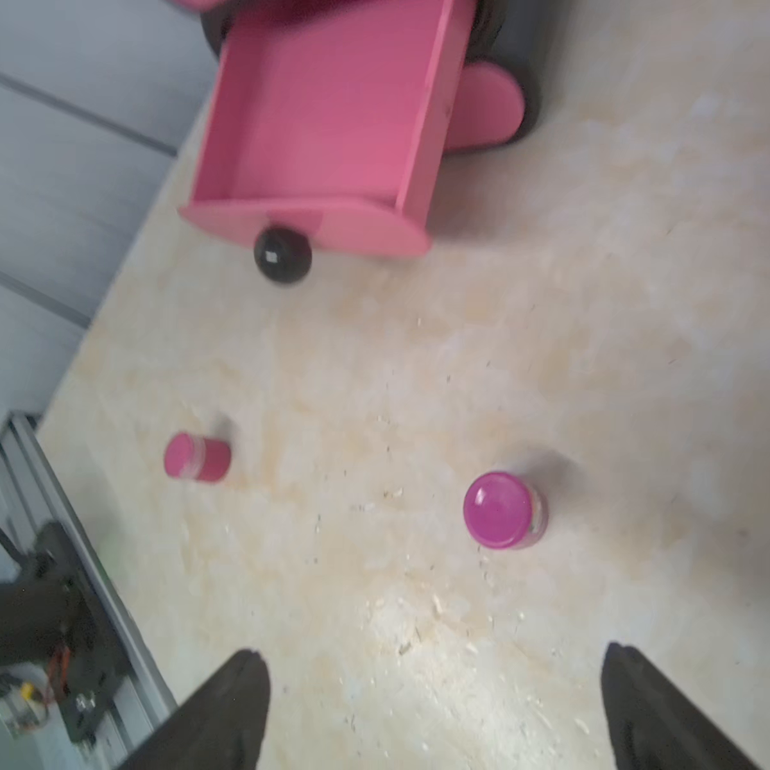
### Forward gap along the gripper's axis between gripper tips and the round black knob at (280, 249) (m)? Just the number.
0.175

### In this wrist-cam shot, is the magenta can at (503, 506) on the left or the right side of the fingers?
right

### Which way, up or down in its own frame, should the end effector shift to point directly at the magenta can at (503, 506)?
down

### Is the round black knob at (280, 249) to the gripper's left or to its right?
left

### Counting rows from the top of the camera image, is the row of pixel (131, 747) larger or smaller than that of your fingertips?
larger

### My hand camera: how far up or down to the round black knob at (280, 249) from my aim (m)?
up by 0.056

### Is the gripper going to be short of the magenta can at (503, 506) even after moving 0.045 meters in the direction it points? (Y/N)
Y

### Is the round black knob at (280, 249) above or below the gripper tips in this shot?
above

